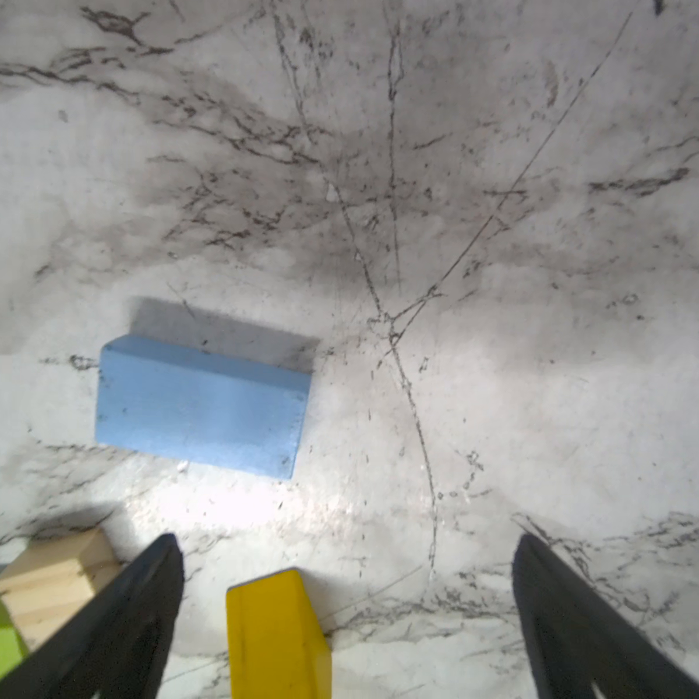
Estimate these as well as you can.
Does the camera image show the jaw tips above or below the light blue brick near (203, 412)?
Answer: Below.
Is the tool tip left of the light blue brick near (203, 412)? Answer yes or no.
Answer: no
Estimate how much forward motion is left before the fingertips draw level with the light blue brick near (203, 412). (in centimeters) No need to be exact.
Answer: About 3 centimeters.
